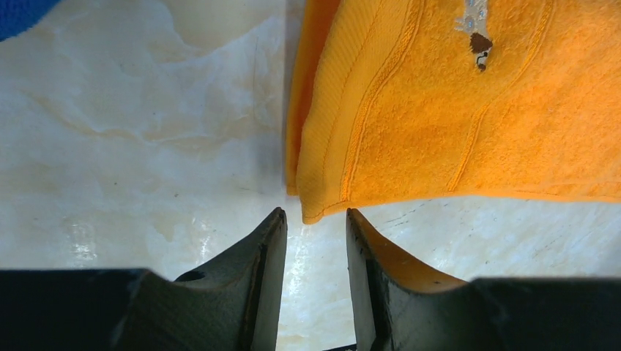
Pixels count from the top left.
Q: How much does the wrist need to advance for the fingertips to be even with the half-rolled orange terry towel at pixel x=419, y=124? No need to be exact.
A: 4 cm
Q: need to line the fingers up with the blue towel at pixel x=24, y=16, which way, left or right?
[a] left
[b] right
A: a
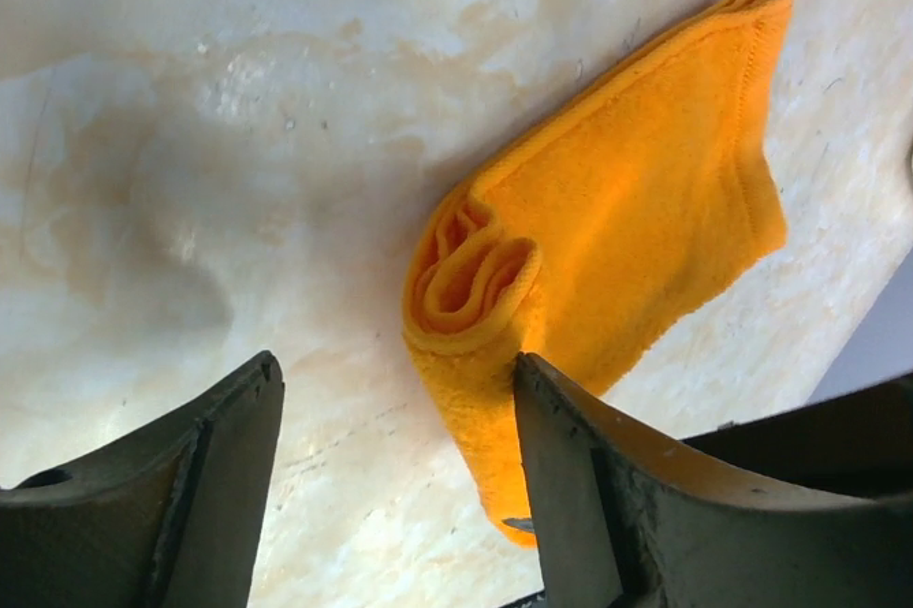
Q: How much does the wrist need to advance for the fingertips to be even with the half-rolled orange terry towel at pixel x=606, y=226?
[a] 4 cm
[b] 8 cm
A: b
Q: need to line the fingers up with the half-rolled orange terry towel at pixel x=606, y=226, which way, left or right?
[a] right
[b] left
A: a
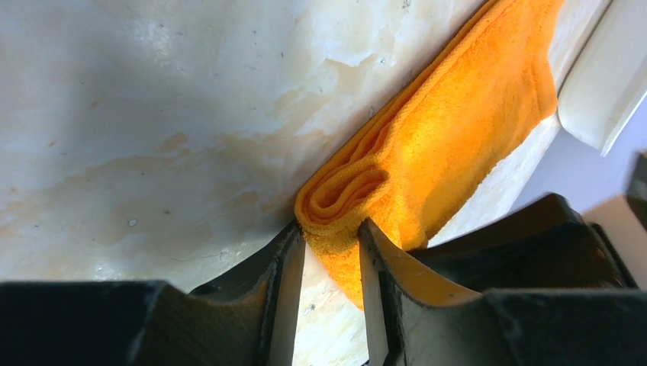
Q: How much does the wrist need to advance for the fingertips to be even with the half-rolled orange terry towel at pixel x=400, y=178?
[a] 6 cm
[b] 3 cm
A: b
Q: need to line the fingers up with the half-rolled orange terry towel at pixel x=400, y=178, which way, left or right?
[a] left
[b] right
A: b
